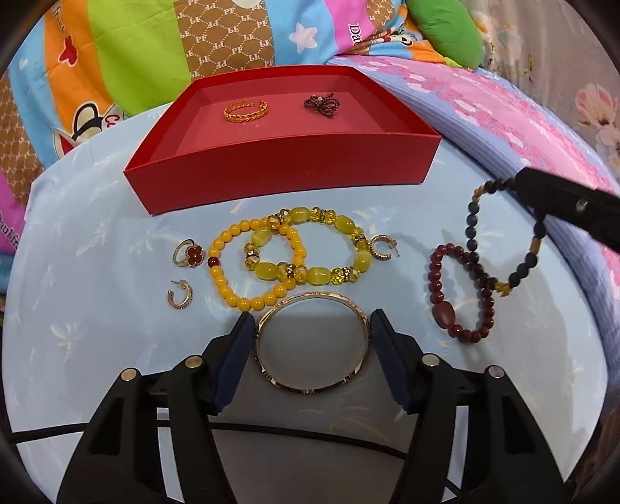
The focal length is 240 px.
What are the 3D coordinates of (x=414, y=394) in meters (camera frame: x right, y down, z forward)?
(0.034, 0.047, 0.063)

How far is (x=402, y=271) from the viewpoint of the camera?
0.474ft

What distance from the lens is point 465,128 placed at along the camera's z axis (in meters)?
0.211

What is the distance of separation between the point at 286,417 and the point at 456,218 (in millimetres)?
188

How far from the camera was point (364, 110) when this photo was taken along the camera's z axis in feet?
0.910

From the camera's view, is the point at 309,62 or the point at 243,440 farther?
the point at 309,62

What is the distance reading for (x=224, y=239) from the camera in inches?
6.00

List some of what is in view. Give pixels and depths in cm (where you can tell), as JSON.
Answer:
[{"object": "thin gold bangle", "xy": [312, 343]}, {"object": "ring", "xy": [187, 253]}, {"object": "gold bracelet", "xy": [245, 111]}, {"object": "pale blue cloth", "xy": [97, 318]}, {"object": "dark bead bracelet", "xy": [471, 229]}, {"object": "red tray", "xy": [287, 171], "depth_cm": 16.2}]

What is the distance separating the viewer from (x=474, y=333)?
11.5cm

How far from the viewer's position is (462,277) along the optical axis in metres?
0.141

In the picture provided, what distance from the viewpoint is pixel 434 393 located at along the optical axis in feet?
0.186

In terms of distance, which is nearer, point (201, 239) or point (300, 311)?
point (300, 311)

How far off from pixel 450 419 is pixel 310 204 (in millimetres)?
158

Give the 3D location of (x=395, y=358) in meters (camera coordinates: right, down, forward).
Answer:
(0.033, 0.041, 0.082)

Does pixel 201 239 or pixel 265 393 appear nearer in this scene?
pixel 265 393

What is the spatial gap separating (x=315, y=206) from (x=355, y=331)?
0.286 feet

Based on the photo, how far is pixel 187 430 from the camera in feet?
0.137

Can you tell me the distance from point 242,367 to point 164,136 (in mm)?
226
